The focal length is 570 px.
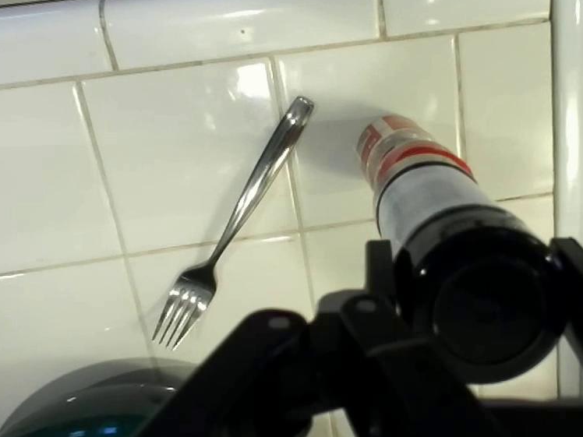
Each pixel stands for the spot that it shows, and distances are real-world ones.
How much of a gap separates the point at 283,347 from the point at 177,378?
312 mm

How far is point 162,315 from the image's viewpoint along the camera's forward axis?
0.38m

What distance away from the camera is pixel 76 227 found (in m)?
0.37

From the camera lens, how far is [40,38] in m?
0.34

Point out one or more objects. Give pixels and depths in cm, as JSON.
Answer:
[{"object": "polished steel fork", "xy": [249, 205], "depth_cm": 36.1}]

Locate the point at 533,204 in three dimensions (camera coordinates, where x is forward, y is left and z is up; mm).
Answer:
(363, -161, 9)

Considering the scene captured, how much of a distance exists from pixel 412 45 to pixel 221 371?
27.8cm

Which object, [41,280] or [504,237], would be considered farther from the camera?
[41,280]

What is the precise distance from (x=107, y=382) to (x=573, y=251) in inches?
13.26

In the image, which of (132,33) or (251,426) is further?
(132,33)

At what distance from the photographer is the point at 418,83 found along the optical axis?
34.2 cm

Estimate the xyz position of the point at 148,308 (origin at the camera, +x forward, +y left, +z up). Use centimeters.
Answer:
(38.9, 9.1, -5.8)

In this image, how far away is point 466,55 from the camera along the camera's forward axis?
0.34m

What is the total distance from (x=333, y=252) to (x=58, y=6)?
0.707 ft

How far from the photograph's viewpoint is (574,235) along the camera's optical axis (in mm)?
373

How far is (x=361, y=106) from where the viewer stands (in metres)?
0.35

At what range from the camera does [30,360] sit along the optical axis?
40.0cm

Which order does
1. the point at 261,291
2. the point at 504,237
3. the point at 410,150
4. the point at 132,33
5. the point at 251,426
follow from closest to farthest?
the point at 251,426 < the point at 504,237 < the point at 410,150 < the point at 132,33 < the point at 261,291
